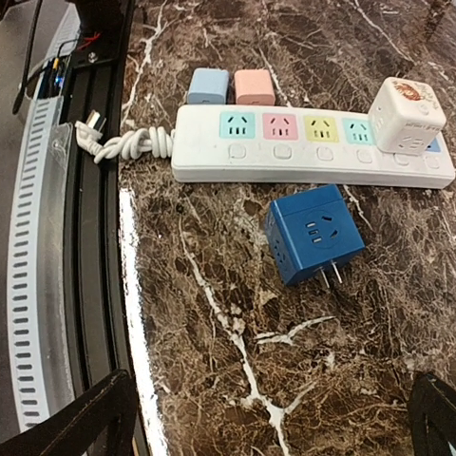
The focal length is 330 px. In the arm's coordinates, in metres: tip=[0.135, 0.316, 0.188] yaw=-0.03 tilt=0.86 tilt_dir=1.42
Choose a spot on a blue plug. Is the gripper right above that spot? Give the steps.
Blue plug: pixel (313, 235)
Going straight down, the gripper lands at: (245, 373)
Gap right in the image ≈ 0.045 m
Gap up in the image ≈ 0.101 m
Image right, in the arm's axes = (cos(yaw), sin(yaw)) = (cos(-0.03), sin(-0.03)) = (1.000, -0.030)
Image up, in the arm's axes = (-sin(yaw), cos(yaw)) = (0.030, 1.000)
Move = gap right · image right + gap up · image up = 0.045 · (1.000, -0.030) + 0.101 · (0.030, 1.000) = (0.048, 0.100) m
Target = tip + move = (0.135, 0.316) + (0.048, 0.100) = (0.183, 0.416) m
Distance to move = √(0.048² + 0.100²) = 0.111 m
Lined up (within 0.02 m)? 0.111 ≥ 0.02, so no
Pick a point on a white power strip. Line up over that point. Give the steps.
White power strip: pixel (226, 142)
Going straight down, the gripper lands at: (245, 373)
Gap right in the image ≈ -0.025 m
Gap up in the image ≈ 0.200 m
Image right, in the arm's axes = (cos(yaw), sin(yaw)) = (cos(-0.03), sin(-0.03)) = (1.000, -0.030)
Image up, in the arm's axes = (-sin(yaw), cos(yaw)) = (0.030, 1.000)
Move = gap right · image right + gap up · image up = -0.025 · (1.000, -0.030) + 0.200 · (0.030, 1.000) = (-0.019, 0.201) m
Target = tip + move = (0.135, 0.316) + (-0.019, 0.201) = (0.116, 0.517) m
Distance to move = √((-0.019)² + 0.201²) = 0.202 m
Already lined up (within 0.02 m)? 0.202 ≥ 0.02, so no
